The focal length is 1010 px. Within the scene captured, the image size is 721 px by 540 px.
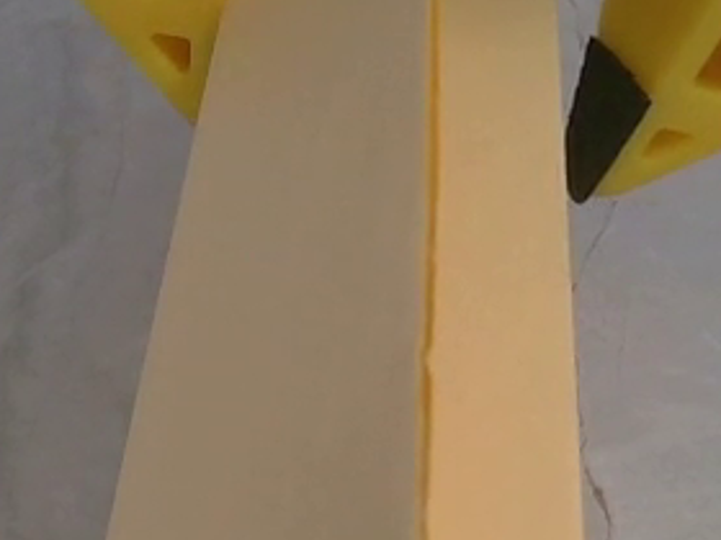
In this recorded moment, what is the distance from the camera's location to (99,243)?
0.24 metres

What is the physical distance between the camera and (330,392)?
84mm

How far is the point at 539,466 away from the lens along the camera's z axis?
0.09m

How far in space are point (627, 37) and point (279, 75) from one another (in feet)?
0.19

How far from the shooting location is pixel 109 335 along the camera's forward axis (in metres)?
0.23

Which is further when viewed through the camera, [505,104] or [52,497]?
[52,497]

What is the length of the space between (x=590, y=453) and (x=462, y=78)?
0.11 meters

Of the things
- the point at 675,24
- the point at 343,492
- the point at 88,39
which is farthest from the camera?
the point at 88,39

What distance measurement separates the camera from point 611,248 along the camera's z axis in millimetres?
238

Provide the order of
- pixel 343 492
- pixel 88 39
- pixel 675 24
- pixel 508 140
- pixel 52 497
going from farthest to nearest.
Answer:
pixel 88 39
pixel 52 497
pixel 675 24
pixel 508 140
pixel 343 492

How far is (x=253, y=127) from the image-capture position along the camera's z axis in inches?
4.33

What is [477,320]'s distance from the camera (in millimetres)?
95

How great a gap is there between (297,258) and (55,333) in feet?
0.48

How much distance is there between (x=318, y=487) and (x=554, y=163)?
0.05 meters

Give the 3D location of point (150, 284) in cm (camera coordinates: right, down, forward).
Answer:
(-4.9, 0.3, 23.5)

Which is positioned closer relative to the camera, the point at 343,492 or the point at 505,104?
the point at 343,492

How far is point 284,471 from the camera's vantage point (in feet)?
0.26

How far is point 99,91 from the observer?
281 millimetres

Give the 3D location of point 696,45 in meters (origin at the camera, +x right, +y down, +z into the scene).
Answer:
(0.041, -0.027, 0.131)

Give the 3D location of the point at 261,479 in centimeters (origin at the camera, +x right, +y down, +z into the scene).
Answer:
(-0.8, 1.7, 8.0)

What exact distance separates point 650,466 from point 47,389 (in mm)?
127
